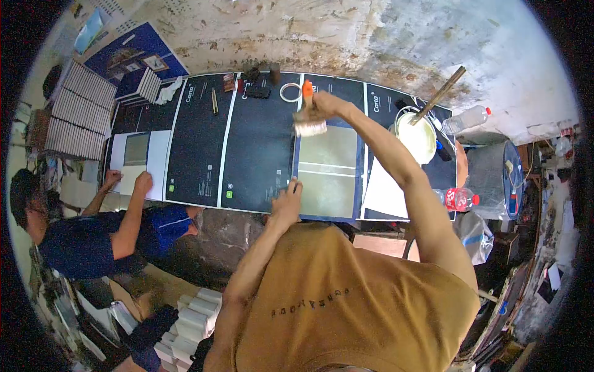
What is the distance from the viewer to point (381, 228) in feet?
5.31

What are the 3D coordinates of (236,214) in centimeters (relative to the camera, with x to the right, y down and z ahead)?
(-50.5, 24.6, 152.7)

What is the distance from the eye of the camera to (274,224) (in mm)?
461

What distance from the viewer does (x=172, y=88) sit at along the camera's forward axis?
746 mm

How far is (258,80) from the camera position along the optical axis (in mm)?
744

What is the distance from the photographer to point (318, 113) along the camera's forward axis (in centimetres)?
49.3

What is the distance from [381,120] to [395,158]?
18.67 inches

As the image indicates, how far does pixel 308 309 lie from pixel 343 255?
0.17 m

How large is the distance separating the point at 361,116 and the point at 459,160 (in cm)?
139.5

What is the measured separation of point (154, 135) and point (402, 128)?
1123 millimetres

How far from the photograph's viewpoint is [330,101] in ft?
1.45

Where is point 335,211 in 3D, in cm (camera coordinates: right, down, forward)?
(13.3, 8.8, 63.5)

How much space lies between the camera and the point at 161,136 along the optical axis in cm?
73.9

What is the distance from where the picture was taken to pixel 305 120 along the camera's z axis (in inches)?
21.28

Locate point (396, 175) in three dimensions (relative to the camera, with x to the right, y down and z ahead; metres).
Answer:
(0.212, -0.020, 0.362)

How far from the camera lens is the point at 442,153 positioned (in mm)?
749
